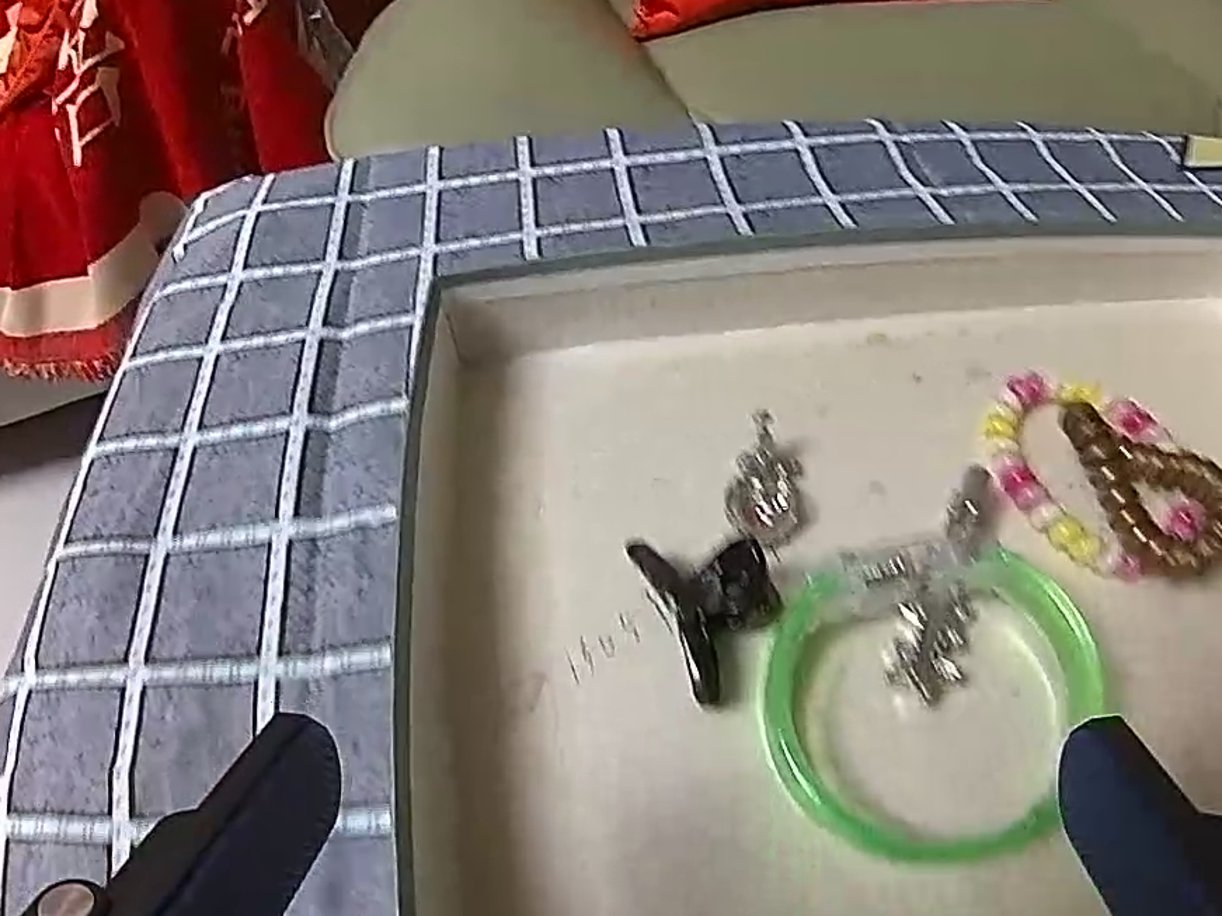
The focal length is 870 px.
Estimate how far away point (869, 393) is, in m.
0.249
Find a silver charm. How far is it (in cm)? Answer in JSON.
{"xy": [769, 479], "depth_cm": 22.0}
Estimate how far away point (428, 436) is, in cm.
20.9
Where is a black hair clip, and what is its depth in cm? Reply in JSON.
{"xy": [714, 599], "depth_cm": 18.5}
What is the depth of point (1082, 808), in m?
0.097
